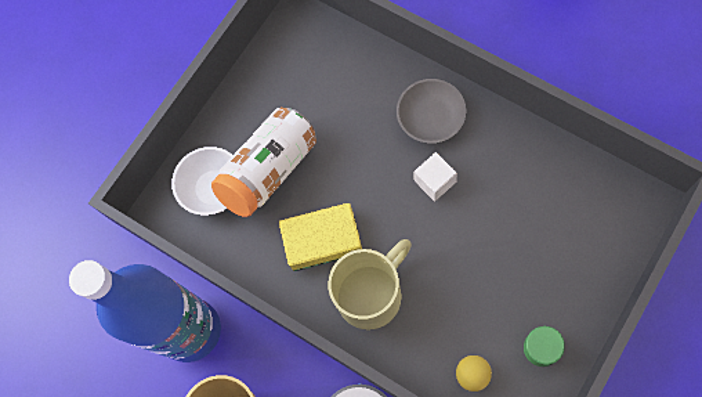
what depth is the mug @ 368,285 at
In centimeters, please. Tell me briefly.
Maybe 96.4 centimetres.

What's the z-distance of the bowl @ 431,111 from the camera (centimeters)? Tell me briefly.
The bowl @ 431,111 sits about 102.3 centimetres away.

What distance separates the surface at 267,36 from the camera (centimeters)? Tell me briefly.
It's roughly 108.1 centimetres from the lens.

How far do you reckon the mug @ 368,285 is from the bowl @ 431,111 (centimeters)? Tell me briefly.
About 23.6 centimetres, straight-line.

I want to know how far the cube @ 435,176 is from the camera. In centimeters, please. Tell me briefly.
I'd estimate 96.2 centimetres.

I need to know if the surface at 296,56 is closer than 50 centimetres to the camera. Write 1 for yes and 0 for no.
0

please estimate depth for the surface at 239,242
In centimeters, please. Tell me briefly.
It's roughly 99.9 centimetres from the lens.

